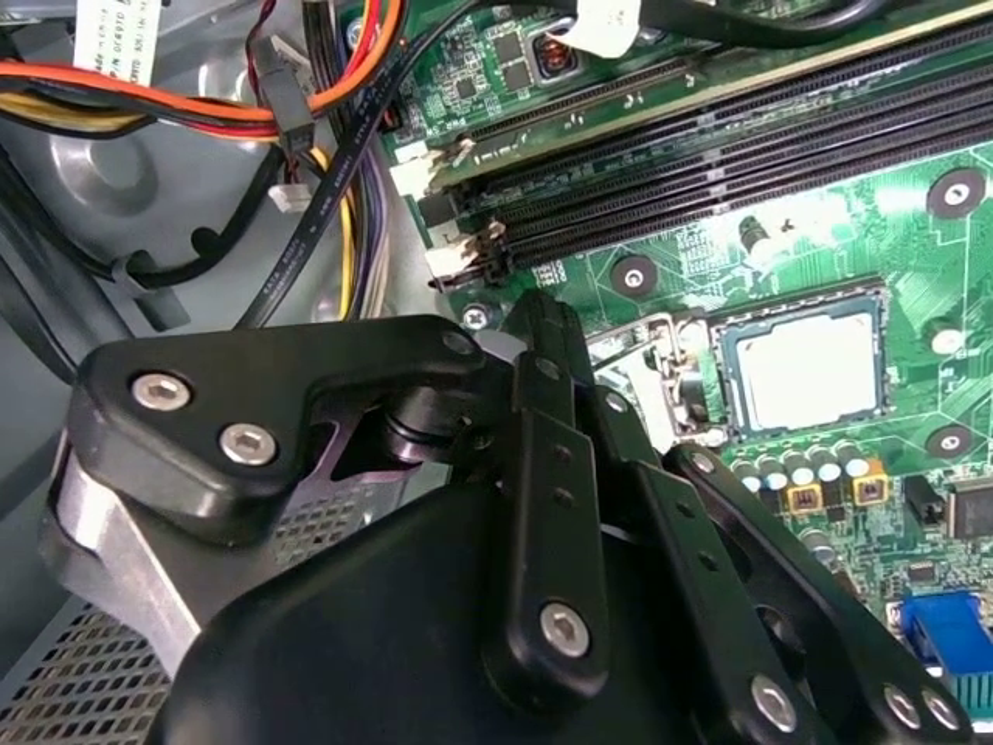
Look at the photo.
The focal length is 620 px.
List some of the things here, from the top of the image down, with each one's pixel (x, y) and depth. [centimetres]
1. black cable: [801, 31], 10.0 cm
2. green RAM module: [672, 76], 12.2 cm
3. black cable connector: [280, 89], 10.4 cm
4. black cable: [377, 97], 12.8 cm
5. black RAM slot: [748, 104], 13.3 cm
6. black RAM slot: [914, 107], 13.0 cm
7. black RAM slot: [728, 196], 14.3 cm
8. green computer motherboard: [784, 259], 15.5 cm

